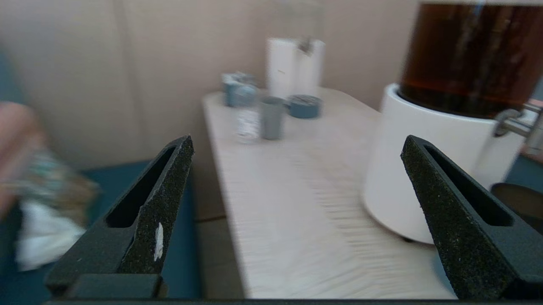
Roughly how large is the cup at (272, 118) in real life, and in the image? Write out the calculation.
Real size ≈ 12.6 cm
Edges: (272, 96), (272, 139)
Apparent size = 139 − 96 = 43 px
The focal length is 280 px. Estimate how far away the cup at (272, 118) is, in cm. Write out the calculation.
Depth = focal length × real size / apparent size = 280 × 12.6 / 43 = 82.0 cm
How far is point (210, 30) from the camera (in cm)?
112.9
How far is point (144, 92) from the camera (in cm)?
116.1
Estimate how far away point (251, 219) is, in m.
0.523
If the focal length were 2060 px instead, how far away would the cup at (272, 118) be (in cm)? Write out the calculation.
Depth = focal length × real size / apparent size = 2060 × 12.6 / 43 = 603.6 cm
